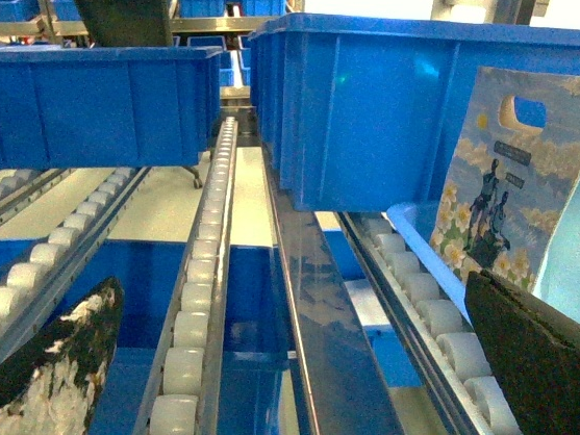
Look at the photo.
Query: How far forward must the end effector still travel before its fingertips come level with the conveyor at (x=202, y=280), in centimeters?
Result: ~18.5 cm.
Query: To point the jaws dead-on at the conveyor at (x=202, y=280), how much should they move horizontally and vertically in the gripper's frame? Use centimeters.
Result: Left by 5.8 cm; down by 16.4 cm.
